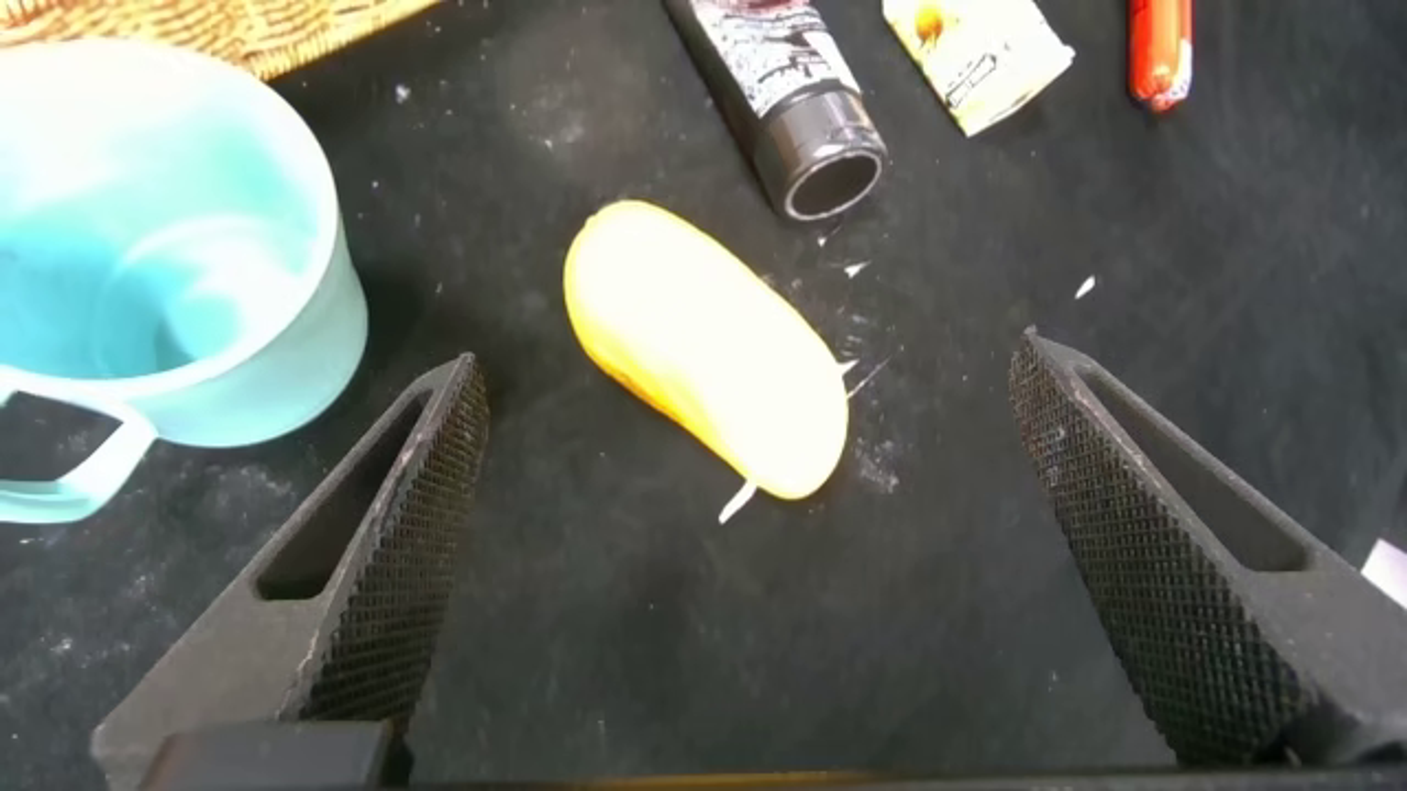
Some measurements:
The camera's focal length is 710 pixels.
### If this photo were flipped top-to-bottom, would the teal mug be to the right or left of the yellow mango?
left

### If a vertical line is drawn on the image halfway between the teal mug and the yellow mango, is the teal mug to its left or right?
left

